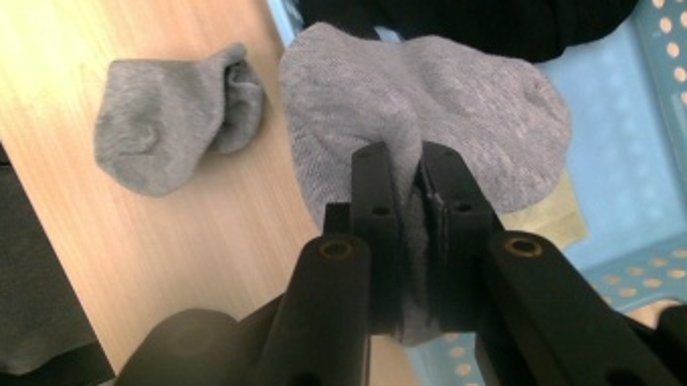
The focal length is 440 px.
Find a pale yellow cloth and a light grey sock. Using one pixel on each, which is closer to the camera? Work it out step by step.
Pale yellow cloth: at (552, 219), depth ≈ 28.1 cm
Light grey sock: at (180, 106), depth ≈ 25.0 cm
Compare the depths: 25.0 < 28.1
Answer: light grey sock
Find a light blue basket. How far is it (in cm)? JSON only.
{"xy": [673, 87], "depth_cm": 26.4}
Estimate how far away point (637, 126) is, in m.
0.280
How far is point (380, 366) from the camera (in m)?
0.300
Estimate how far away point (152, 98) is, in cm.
25.5
